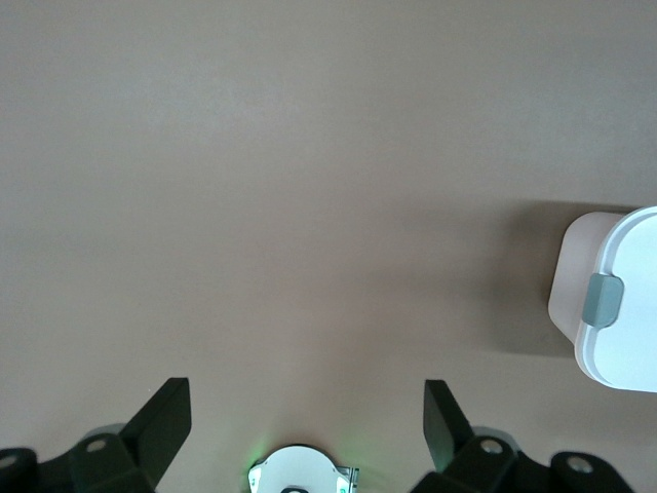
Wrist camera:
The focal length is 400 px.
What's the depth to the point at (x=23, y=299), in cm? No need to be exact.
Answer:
67 cm
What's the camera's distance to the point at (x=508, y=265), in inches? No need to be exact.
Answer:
25 in
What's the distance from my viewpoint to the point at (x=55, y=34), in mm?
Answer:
567 mm
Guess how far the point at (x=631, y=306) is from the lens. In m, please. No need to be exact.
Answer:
0.48 m
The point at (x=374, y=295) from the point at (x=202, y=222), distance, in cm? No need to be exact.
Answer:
30 cm
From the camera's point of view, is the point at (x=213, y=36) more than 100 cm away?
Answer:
no
